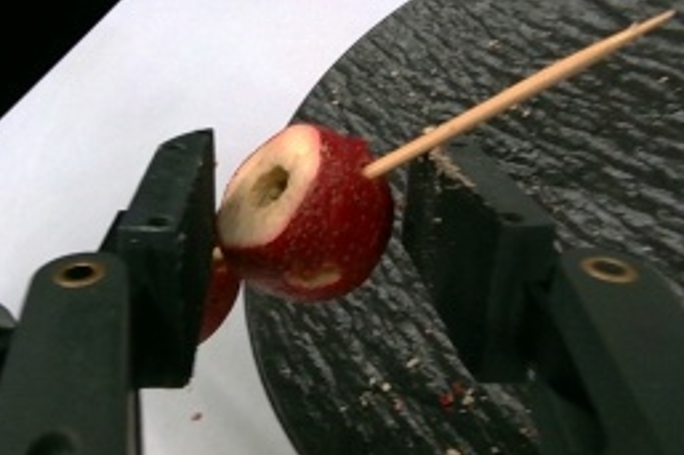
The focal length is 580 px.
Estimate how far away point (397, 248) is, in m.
0.18
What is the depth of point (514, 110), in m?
0.19
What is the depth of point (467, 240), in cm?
8.0
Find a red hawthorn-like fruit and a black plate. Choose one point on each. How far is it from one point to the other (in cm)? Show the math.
Red hawthorn-like fruit: at (304, 219), depth ~ 8.8 cm
Black plate: at (672, 152), depth ~ 15.5 cm
Gap across the image ~ 10.3 cm
Depth gap = 15.5 - 8.8 = 6.7 cm
Straight-line distance = sqrt(gap across the image**2 + depth gap**2) = sqrt(10.3**2 + 6.7**2) = 12.3 cm
